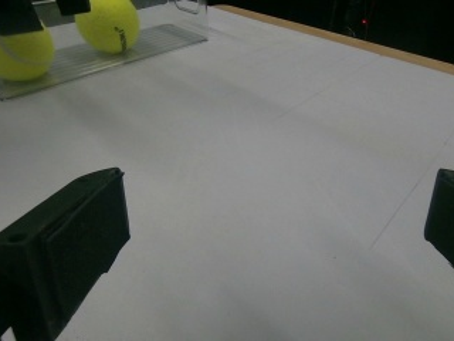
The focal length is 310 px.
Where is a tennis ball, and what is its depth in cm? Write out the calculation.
Pixel: (108, 24)
Edge pixels: (77, 26), (138, 26)
Size in the image = 138 − 77 = 61 px
Physical size ≈ 6.0 cm
Distance from the camera = focal length × physical size ÷ size in the image = 310 × 6.0 ÷ 61 = 30.5 cm
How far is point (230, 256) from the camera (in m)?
0.16
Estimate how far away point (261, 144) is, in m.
0.23
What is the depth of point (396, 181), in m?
0.21
